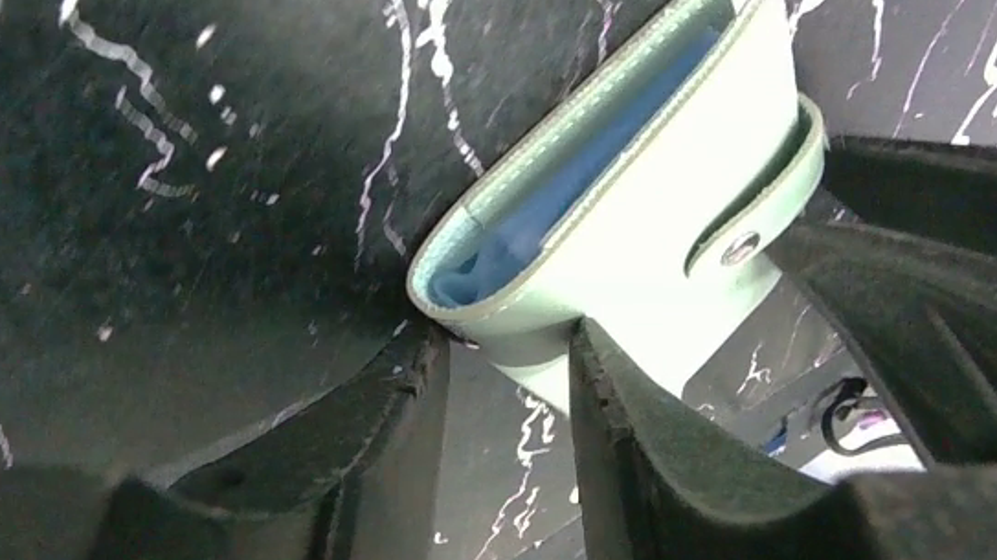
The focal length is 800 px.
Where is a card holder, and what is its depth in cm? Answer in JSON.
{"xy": [614, 226], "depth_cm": 13.4}
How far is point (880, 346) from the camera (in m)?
0.169
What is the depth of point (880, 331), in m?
0.167
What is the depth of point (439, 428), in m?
0.125
